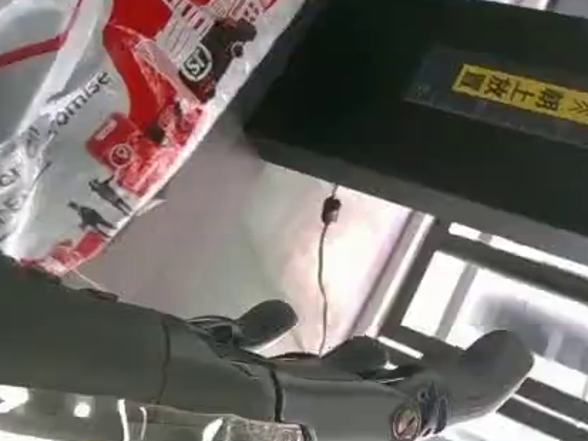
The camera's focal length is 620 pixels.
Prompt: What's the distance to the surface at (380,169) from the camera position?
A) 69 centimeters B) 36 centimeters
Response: B) 36 centimeters

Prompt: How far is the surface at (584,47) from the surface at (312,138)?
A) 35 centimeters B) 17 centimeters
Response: B) 17 centimeters

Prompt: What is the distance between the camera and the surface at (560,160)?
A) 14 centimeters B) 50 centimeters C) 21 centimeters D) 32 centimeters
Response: D) 32 centimeters

